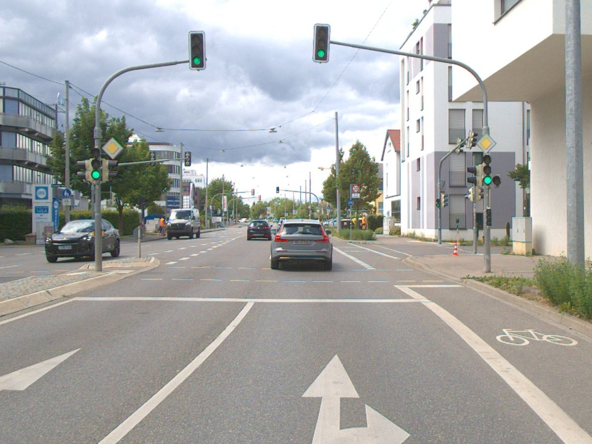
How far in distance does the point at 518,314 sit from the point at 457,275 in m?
7.91

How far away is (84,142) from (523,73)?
1563 inches

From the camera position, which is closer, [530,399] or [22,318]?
[530,399]

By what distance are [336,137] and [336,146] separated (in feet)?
2.78

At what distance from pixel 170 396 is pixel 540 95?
25.6 metres

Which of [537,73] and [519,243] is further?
[519,243]

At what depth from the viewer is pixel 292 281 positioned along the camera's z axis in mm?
18542

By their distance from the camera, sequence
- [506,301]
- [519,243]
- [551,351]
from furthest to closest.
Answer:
[519,243], [506,301], [551,351]

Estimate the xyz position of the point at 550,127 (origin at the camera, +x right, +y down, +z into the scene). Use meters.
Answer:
(10.23, -3.62, 28.38)

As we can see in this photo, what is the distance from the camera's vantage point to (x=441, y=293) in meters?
15.4

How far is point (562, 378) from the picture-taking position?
23.0 feet

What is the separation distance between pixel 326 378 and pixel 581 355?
10.5 feet

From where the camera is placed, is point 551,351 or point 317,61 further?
point 317,61

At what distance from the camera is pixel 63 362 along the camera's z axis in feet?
25.8

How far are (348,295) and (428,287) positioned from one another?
2571 mm

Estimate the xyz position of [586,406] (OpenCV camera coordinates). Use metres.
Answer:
(2.45, 1.49, 5.95)

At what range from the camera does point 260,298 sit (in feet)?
46.9

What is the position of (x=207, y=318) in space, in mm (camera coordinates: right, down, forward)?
(-1374, 1436, 11329)

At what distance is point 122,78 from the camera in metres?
20.1

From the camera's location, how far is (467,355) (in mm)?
8283

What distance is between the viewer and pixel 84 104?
182 feet

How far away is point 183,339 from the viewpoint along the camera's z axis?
934cm

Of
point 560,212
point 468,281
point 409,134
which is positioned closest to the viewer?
point 468,281
